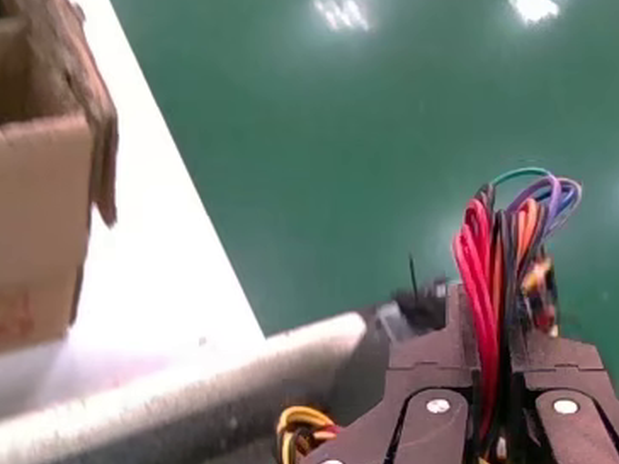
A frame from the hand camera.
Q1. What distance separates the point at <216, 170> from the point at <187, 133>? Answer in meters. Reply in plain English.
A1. Straight line: 0.11 m.

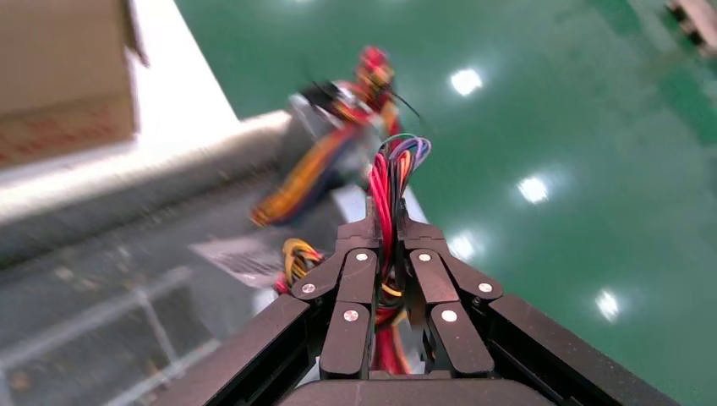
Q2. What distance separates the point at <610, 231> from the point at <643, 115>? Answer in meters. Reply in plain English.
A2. Straight line: 1.26 m.

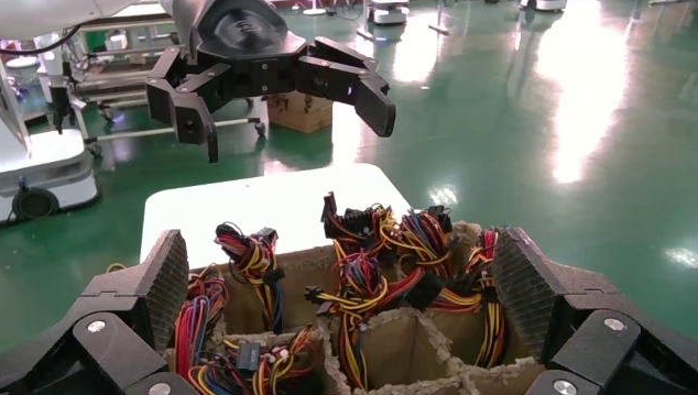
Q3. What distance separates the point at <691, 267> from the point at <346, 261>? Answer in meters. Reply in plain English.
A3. Straight line: 2.29 m.

